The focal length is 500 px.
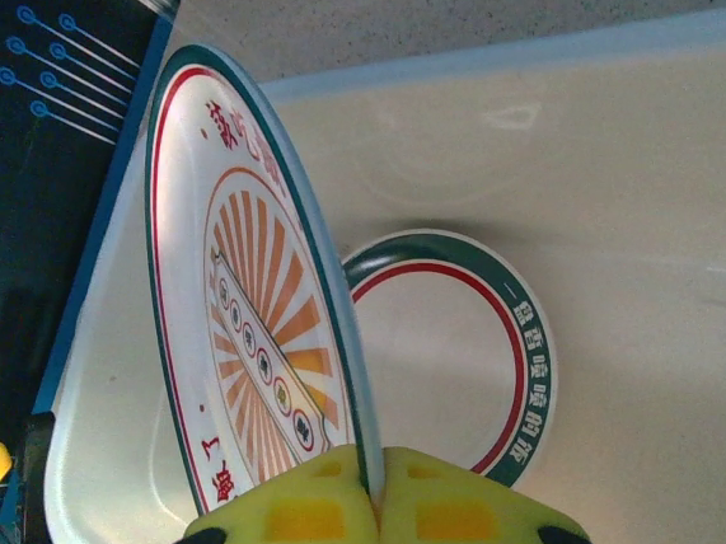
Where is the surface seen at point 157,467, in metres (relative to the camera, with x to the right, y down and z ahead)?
(-0.116, 0.110, 0.278)

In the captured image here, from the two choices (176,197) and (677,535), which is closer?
(176,197)

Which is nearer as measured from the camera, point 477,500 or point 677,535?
point 477,500

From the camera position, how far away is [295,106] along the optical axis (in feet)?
0.727

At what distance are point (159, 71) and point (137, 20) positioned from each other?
2.99 inches

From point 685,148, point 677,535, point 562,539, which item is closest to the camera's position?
point 562,539

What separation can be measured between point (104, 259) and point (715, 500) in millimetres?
333

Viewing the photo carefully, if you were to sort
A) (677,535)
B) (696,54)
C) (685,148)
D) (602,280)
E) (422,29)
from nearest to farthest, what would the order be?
(696,54), (685,148), (677,535), (602,280), (422,29)

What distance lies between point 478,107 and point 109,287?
0.203m

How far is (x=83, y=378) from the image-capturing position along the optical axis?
0.254 m

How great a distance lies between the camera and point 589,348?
0.935 feet

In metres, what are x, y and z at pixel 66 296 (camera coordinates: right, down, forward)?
(-0.384, 0.032, 0.647)

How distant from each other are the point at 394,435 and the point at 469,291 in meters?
0.103

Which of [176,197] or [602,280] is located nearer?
[176,197]

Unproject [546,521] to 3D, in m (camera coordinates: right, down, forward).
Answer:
(0.024, 0.032, 0.062)

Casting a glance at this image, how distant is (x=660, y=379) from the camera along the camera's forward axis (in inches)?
10.31

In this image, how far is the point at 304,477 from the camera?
0.251 feet

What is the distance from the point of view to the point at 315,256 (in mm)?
77

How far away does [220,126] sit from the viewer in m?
0.138

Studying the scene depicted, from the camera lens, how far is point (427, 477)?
7.6 cm

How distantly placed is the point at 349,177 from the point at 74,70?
51.3 cm

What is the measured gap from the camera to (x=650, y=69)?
0.446 ft

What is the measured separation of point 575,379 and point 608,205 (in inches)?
4.17
